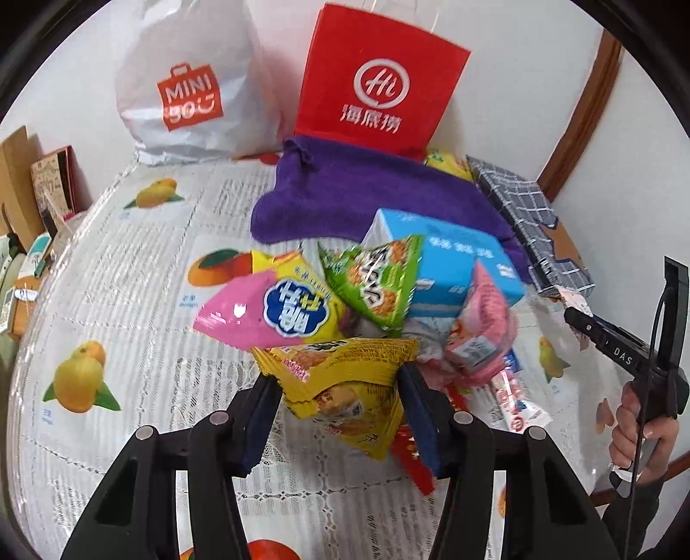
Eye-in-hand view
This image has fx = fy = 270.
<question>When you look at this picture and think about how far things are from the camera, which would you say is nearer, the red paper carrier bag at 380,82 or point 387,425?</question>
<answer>Of the red paper carrier bag at 380,82 and point 387,425, the camera is closer to point 387,425.</answer>
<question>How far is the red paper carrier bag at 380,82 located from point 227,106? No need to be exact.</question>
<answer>Taking depth into account, the red paper carrier bag at 380,82 and point 227,106 are 9 inches apart.</answer>
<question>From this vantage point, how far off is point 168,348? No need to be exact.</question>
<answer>Point 168,348 lies at roughly 6 inches from the camera.</answer>
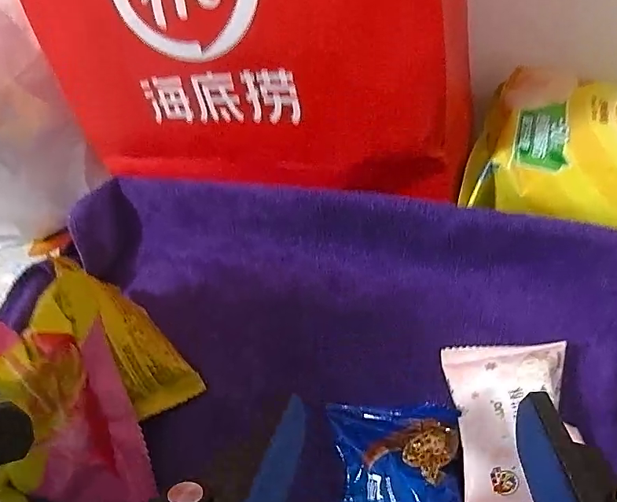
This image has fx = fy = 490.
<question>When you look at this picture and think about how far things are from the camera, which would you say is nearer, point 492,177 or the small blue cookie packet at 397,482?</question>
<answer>Of point 492,177 and the small blue cookie packet at 397,482, the camera is closer to the small blue cookie packet at 397,482.</answer>
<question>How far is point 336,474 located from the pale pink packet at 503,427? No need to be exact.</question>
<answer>Taking depth into account, point 336,474 and the pale pink packet at 503,427 are 3 inches apart.</answer>
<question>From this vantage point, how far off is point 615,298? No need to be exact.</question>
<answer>Point 615,298 lies at roughly 7 inches from the camera.</answer>
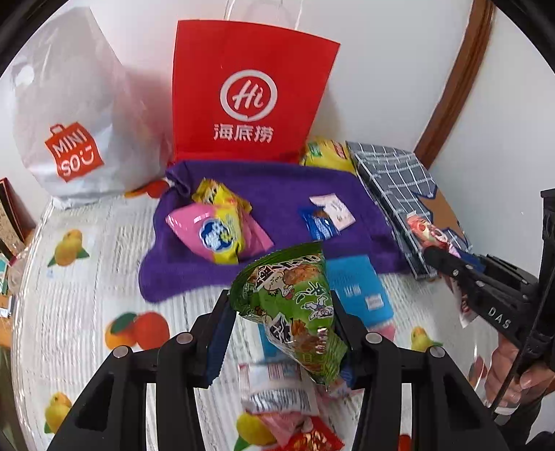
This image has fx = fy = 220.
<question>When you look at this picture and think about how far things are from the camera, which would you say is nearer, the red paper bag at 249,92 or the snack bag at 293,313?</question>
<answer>Of the red paper bag at 249,92 and the snack bag at 293,313, the camera is closer to the snack bag.</answer>
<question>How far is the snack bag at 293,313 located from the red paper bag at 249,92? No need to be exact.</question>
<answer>Taking depth into account, the snack bag at 293,313 and the red paper bag at 249,92 are 12 inches apart.</answer>
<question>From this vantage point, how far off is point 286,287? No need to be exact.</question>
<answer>Point 286,287 lies at roughly 4 inches from the camera.</answer>
